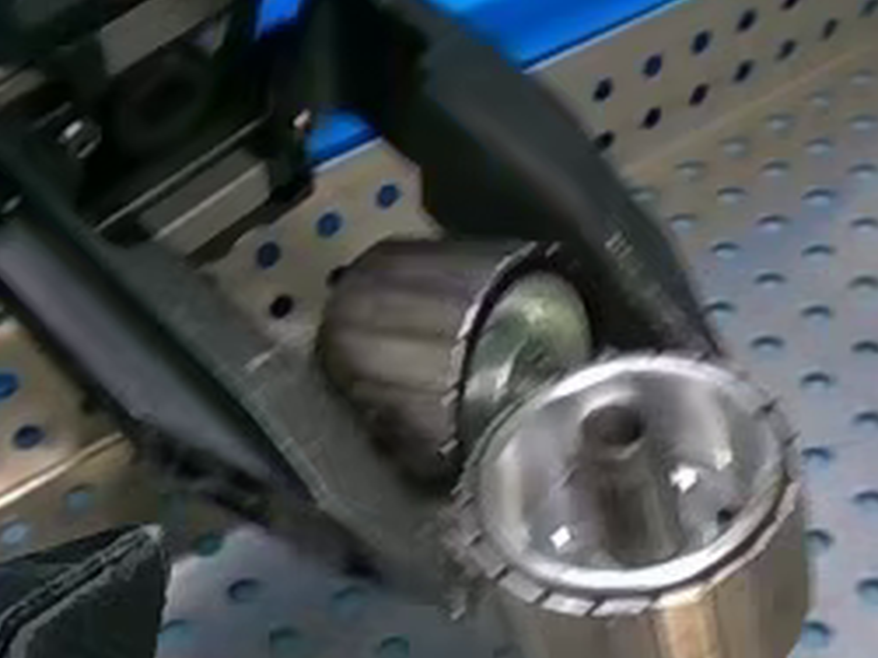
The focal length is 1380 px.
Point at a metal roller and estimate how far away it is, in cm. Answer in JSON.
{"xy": [638, 491], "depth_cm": 14.4}
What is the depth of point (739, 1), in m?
0.314
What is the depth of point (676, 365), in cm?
14.9
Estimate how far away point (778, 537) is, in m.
0.142
